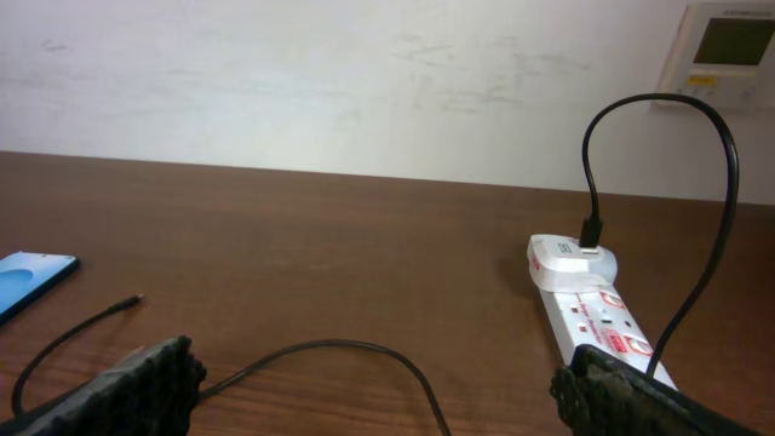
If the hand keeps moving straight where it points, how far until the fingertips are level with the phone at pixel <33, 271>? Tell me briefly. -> 245 millimeters ahead.
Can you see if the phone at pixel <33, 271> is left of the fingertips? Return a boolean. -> true
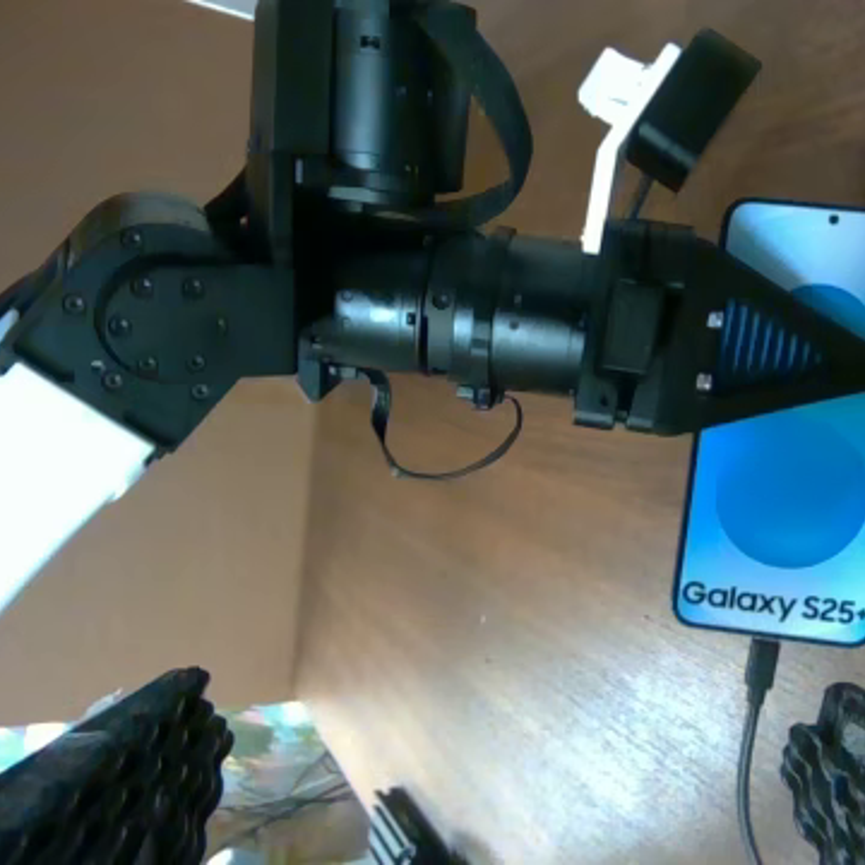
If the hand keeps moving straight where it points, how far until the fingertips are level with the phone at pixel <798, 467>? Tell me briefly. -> 178 millimeters ahead.
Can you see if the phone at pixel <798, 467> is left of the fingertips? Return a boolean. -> false
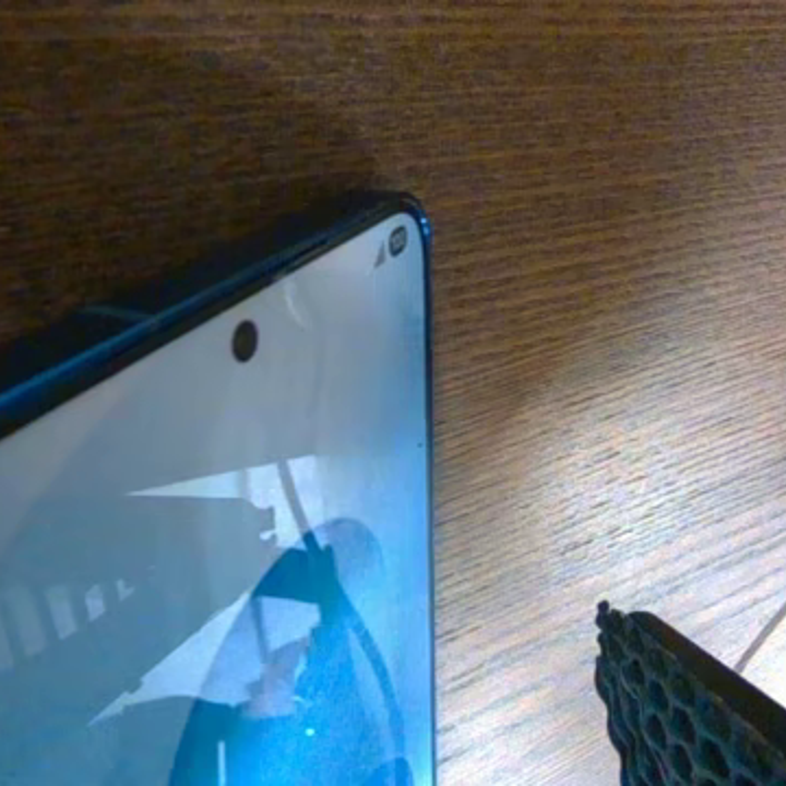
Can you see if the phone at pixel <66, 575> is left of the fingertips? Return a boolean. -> true
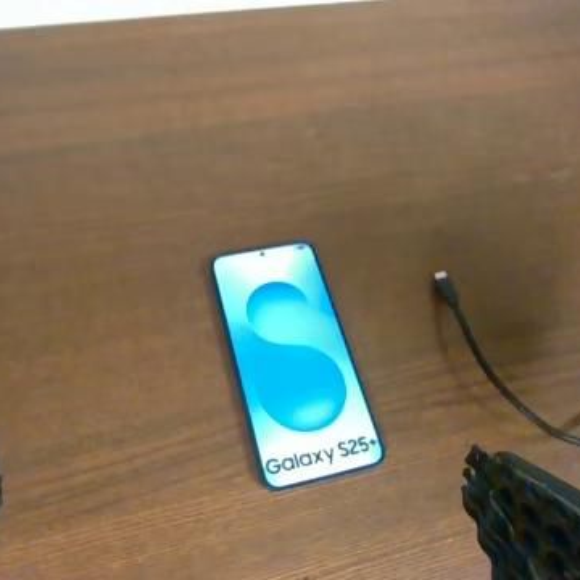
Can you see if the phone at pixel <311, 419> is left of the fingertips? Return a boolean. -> false
